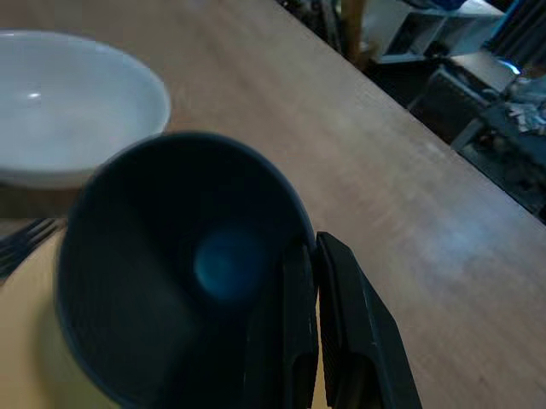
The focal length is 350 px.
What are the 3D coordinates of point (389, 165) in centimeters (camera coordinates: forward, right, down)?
(37.8, 12.8, -3.9)

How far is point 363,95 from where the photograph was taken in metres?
0.46

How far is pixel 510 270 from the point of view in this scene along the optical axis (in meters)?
0.33

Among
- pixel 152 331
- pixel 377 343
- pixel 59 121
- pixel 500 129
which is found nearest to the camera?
pixel 377 343

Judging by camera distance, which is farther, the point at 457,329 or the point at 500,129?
the point at 500,129

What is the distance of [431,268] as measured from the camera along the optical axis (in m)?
0.30

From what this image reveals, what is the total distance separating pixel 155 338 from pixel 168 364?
1.1cm

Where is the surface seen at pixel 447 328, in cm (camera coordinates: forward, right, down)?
(26.5, 13.5, 9.9)

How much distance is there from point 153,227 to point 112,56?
0.642ft

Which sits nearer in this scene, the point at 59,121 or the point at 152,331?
the point at 152,331

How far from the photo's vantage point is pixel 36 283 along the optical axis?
0.16 m

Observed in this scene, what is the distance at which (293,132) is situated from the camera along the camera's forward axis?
1.174 ft

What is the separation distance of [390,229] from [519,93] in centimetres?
148.0

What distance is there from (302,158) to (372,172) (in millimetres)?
80

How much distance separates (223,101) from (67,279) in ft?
0.90

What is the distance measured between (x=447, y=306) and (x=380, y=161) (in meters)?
0.16

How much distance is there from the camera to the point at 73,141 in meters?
0.25

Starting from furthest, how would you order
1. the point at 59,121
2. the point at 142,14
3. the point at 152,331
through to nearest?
the point at 142,14, the point at 59,121, the point at 152,331

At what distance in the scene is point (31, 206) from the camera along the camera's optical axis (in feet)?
0.71

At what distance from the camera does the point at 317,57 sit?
49.5cm

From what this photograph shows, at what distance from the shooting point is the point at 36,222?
0.682ft

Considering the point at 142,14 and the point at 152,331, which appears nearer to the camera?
the point at 152,331

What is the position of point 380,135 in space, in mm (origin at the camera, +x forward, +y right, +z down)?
(413, 130, -78)
